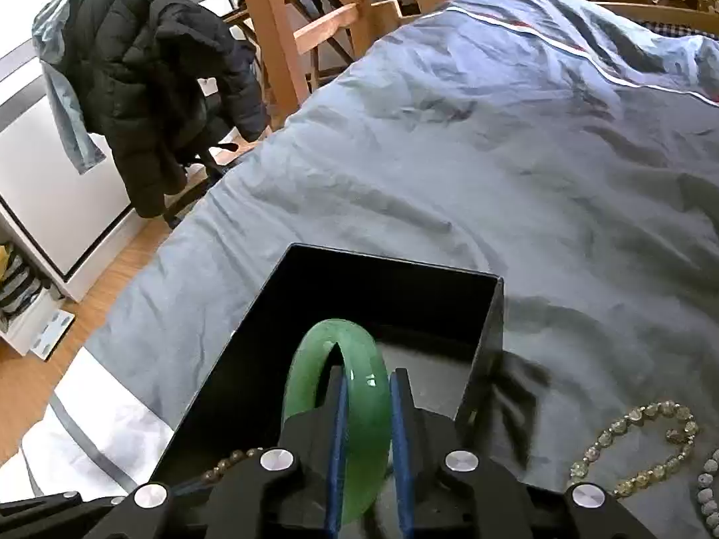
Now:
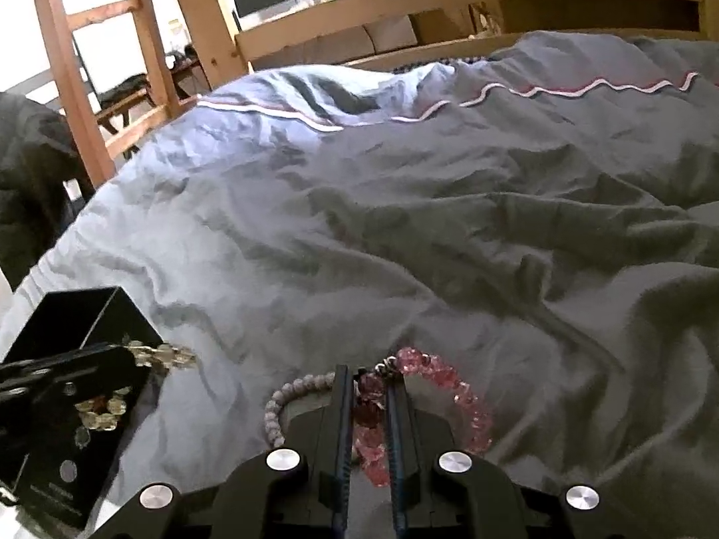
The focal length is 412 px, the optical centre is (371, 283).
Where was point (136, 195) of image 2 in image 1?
[392, 108]
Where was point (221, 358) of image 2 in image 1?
[622, 401]
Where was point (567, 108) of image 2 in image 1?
out of view
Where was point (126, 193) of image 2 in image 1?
[373, 102]
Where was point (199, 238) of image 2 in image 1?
[523, 195]
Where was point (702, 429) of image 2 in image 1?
out of view
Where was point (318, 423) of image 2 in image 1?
on the gripper
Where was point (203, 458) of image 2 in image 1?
out of view
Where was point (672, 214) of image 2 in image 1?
out of view
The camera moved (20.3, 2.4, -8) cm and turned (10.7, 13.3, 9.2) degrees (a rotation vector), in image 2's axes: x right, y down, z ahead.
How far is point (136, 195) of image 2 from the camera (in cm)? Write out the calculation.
In image 1: (392, 108)
Lens distortion: too large to triangulate
Depth by eye ~ 43.5 cm
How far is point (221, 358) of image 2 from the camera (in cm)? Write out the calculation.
In image 1: (622, 401)
Lens distortion: too large to triangulate
Depth by eye ~ 27.2 cm
